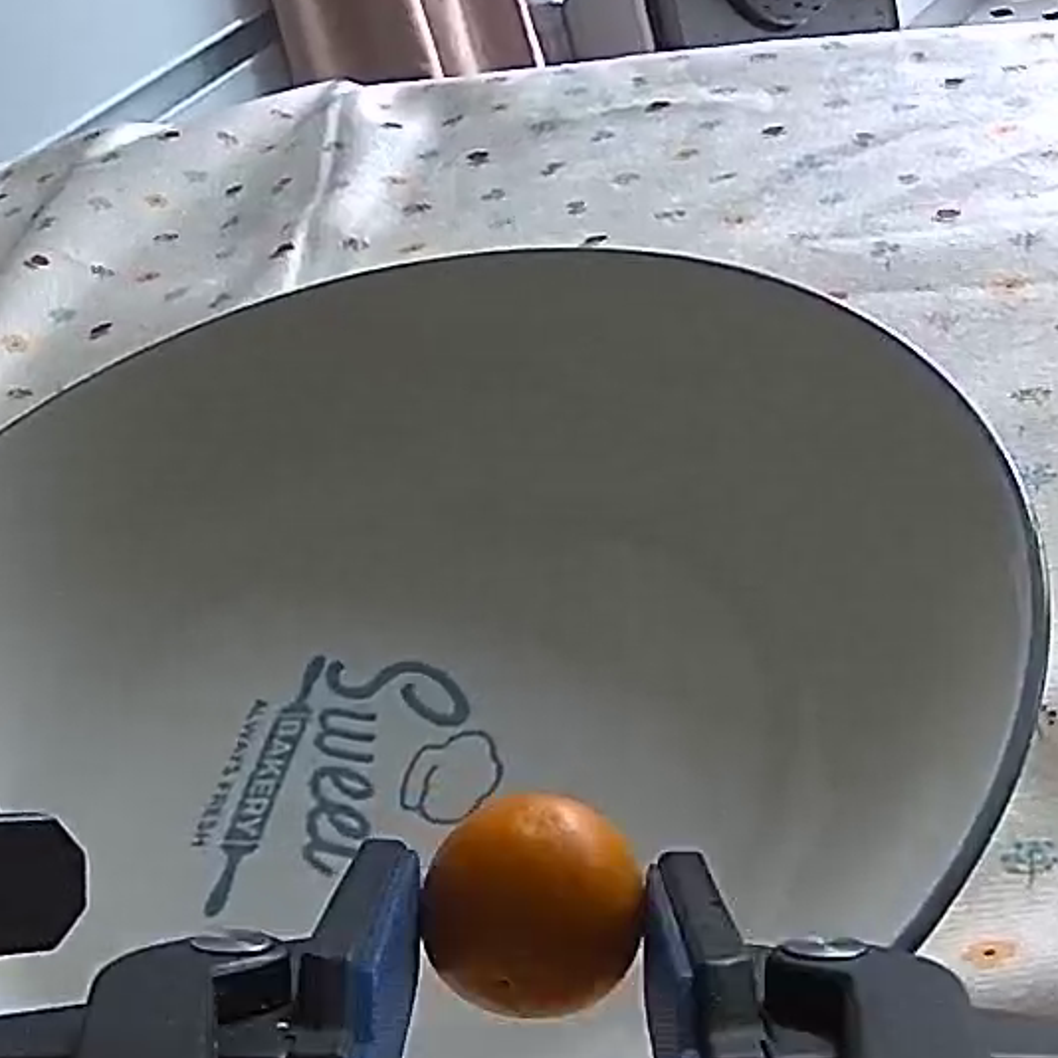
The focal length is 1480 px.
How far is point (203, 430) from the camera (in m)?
0.285
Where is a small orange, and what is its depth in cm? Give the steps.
Position in the image: (535, 902)
Edge pixels: (530, 1019), (538, 794)
Span in the image = sqrt((538 - 530)^2 + (1019 - 794)^2) = 225 px
True span: about 2.2 cm
Distance = focal length * true span / span in the image = 1480 * 2.2 / 225 = 14.5 cm
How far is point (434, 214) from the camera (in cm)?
40.7
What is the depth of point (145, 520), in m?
0.279
